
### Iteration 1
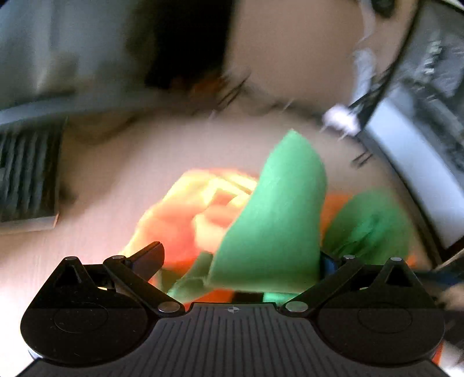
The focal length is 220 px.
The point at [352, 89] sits 0.419 metres from the camera.
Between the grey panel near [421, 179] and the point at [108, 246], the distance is 0.476 metres.
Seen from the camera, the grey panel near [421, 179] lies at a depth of 0.280 metres.

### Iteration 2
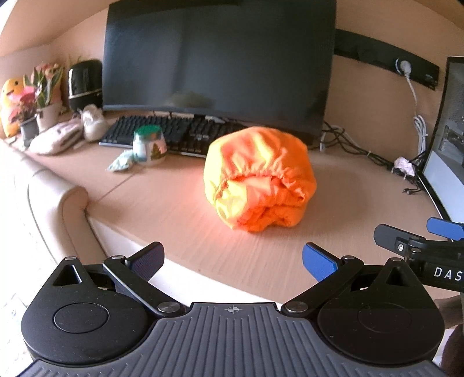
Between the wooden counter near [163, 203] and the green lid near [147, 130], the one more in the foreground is the wooden counter.
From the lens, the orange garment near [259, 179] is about 0.322 metres away.
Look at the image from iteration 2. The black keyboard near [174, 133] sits 0.536 metres from the camera.
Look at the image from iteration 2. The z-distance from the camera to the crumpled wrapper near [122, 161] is 0.459 metres.
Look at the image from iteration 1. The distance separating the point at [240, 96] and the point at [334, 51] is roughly 0.223 metres.
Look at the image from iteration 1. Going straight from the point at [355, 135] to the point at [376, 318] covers 0.469 metres.
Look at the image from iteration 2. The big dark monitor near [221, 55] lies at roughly 0.440 metres from the camera.
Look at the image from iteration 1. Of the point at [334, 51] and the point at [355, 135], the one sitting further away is the point at [355, 135].
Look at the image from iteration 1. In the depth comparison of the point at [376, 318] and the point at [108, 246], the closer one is the point at [376, 318].
